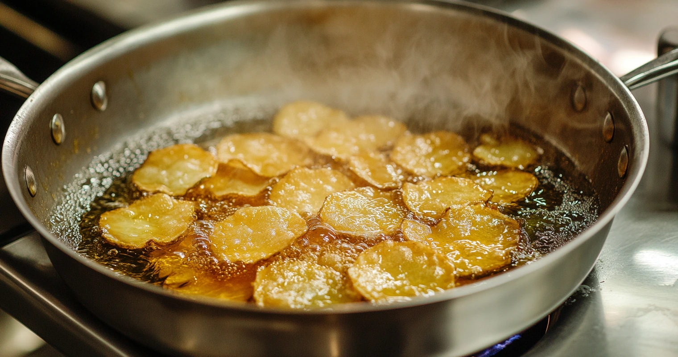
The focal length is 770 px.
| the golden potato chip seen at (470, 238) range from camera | 38 cm |
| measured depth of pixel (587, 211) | 41 cm |
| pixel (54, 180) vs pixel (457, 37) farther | Pixel (457, 37) |
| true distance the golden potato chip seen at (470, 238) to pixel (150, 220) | 17 cm |
